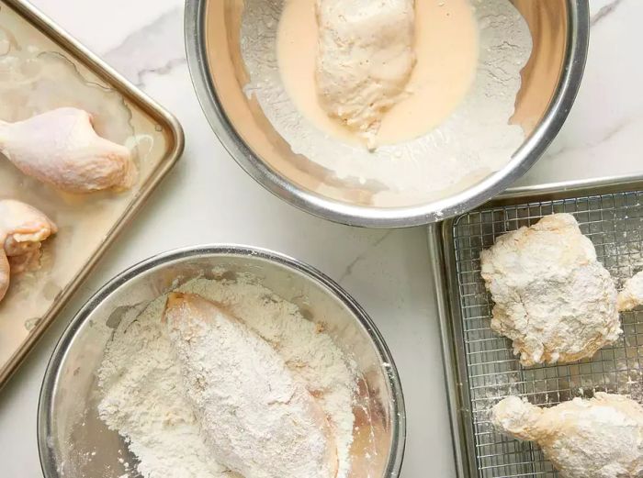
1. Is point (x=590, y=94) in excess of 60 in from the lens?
No
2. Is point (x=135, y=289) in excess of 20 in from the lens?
Yes
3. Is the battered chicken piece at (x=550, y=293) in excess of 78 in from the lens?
No
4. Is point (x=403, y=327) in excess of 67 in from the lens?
No
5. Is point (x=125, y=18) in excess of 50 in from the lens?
No
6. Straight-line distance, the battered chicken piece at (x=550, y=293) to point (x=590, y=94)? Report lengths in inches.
Roughly 8 in
